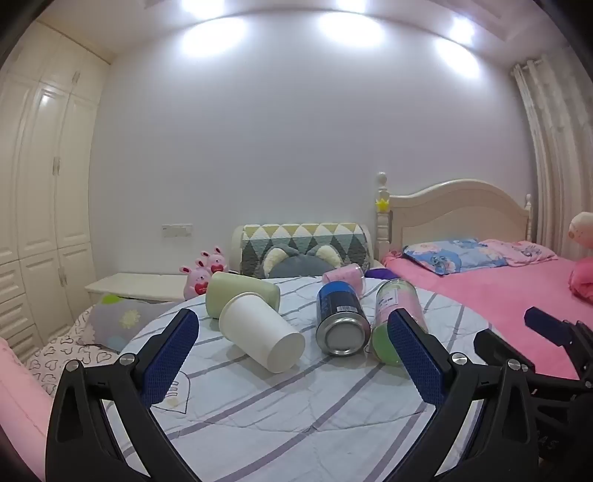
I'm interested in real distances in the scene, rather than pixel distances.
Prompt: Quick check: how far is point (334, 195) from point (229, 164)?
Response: About 0.65 m

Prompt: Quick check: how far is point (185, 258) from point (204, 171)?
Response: About 0.57 m

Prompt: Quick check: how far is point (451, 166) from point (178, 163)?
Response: About 1.84 m

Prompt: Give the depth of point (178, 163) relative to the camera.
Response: About 1.27 m

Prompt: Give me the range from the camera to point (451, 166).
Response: About 1.25 m

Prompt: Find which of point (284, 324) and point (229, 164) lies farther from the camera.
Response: Point (229, 164)

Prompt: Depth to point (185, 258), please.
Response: About 1.38 m

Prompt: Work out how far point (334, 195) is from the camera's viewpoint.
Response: About 1.29 m

